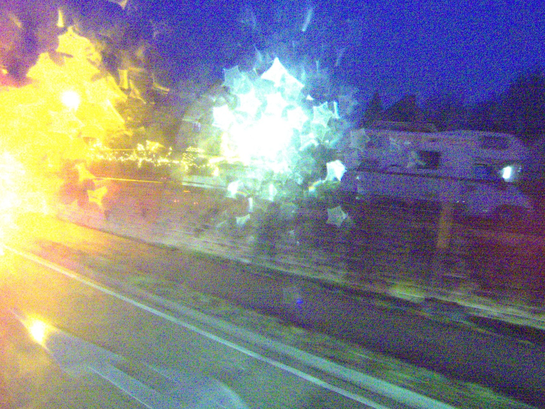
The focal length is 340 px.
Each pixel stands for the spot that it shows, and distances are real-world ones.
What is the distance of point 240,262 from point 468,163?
294 inches

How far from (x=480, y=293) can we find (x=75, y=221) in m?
13.4

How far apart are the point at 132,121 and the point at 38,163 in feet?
102

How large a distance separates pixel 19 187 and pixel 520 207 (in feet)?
66.5

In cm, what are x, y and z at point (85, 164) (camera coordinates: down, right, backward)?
(-147, -722, -1335)

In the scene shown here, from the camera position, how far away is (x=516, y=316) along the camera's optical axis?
735cm

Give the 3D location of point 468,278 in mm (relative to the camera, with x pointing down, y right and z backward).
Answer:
(1711, 4694, -7844)

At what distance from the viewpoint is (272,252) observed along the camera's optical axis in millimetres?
9097

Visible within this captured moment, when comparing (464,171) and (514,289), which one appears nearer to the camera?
(514,289)

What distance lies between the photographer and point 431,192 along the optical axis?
10.3m

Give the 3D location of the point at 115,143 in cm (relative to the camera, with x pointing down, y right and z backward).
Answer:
(-490, -1316, -2902)

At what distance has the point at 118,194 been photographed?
37.8 feet

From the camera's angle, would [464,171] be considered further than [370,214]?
Yes

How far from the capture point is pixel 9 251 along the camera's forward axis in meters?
7.41

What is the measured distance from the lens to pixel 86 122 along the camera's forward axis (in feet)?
121

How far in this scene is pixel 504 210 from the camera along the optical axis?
32.2 ft

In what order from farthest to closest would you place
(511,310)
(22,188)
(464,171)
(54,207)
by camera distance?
(22,188)
(54,207)
(464,171)
(511,310)

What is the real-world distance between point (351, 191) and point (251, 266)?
4348mm

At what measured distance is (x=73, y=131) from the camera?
14987mm

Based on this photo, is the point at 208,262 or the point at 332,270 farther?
the point at 208,262

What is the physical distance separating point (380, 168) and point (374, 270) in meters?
3.75

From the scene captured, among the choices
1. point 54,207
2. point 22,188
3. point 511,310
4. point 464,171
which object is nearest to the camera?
point 511,310

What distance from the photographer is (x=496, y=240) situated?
7.76m
